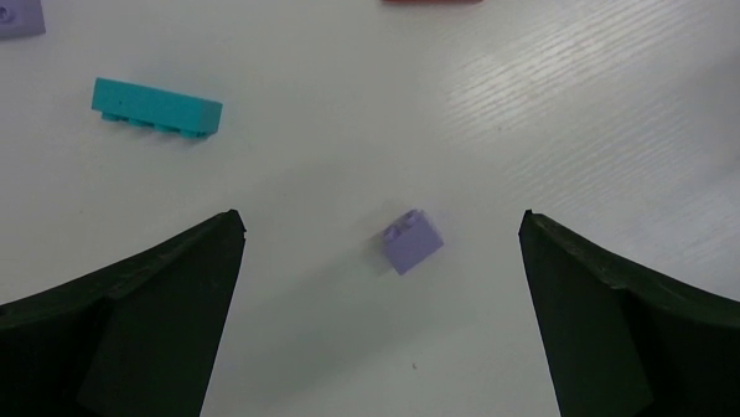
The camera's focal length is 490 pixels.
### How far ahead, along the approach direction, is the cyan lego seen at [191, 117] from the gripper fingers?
About 120 mm along the axis.

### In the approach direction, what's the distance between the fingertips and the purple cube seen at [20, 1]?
I'd say 182 mm.

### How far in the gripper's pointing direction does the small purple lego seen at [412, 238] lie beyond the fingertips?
Around 65 mm forward.

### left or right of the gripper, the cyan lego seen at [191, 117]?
Left.

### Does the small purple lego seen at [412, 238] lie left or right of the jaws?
Right, as far as I can tell.

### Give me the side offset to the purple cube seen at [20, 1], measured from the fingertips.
Maybe 222 mm left.

